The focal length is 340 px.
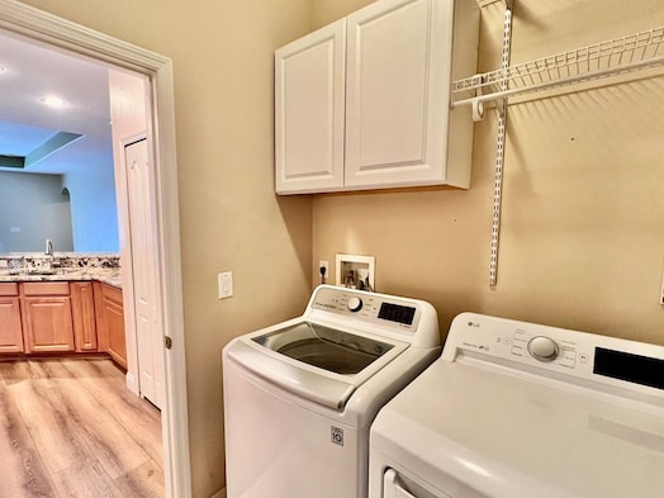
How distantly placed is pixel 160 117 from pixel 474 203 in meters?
1.27

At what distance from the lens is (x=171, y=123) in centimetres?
125

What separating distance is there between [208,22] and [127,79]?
1.18m

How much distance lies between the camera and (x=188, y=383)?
4.56 ft

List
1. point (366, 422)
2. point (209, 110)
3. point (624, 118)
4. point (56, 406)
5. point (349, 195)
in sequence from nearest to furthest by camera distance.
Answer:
point (366, 422), point (624, 118), point (209, 110), point (349, 195), point (56, 406)

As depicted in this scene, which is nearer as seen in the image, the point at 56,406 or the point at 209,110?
the point at 209,110

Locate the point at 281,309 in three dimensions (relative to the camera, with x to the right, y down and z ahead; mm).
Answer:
(-281, 332, 1815)

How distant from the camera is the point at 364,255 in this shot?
1.76 meters

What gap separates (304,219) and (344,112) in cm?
67

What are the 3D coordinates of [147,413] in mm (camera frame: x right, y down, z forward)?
(-1360, 1209, 2344)

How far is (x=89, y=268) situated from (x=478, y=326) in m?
4.08

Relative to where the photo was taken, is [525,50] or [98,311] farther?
[98,311]

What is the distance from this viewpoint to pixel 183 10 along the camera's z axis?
127cm

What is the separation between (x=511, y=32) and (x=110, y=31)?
1412mm

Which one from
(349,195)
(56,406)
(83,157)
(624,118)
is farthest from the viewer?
(83,157)

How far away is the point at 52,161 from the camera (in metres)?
5.44

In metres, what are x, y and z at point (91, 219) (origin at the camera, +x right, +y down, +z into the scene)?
(-4.79, -0.58, 6.31)

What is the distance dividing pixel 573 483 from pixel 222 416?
1.36 meters

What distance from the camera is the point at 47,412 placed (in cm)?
228

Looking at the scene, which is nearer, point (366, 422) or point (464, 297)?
point (366, 422)

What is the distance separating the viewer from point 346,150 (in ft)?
4.63

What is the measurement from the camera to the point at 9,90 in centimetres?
254

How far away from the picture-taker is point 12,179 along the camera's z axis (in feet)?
20.8
